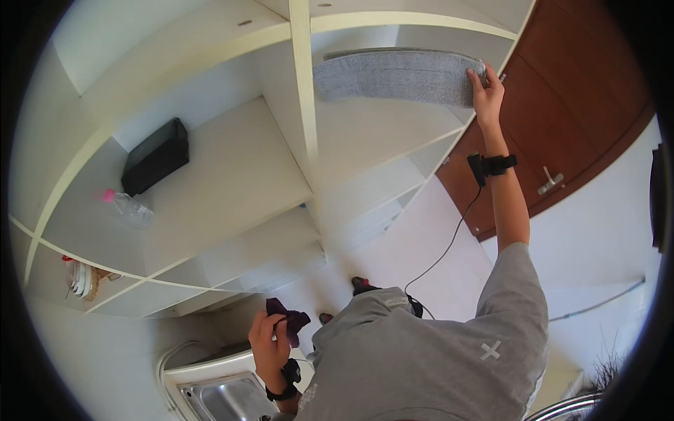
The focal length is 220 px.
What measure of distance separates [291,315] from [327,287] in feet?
3.578

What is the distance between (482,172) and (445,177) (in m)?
1.496

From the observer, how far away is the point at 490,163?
342mm

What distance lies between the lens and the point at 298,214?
735mm

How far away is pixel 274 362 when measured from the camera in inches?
10.65

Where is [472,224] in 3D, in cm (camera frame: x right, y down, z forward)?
(111.0, 21.3, 154.5)

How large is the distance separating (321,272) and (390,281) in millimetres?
526

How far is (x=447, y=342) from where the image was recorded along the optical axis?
205 mm

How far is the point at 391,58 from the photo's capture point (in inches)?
14.34

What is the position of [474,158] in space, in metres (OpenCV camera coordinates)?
(0.275, -0.082, 0.371)

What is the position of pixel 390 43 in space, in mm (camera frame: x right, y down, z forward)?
(172, -521, 574)

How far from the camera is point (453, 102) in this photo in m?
0.360

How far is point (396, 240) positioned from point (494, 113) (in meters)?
1.284

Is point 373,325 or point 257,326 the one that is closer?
point 257,326

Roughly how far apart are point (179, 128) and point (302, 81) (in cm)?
44.5

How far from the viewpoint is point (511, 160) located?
12.17 inches

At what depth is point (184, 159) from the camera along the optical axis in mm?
453

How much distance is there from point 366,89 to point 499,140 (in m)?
0.320

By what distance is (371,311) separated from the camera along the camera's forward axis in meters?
0.529
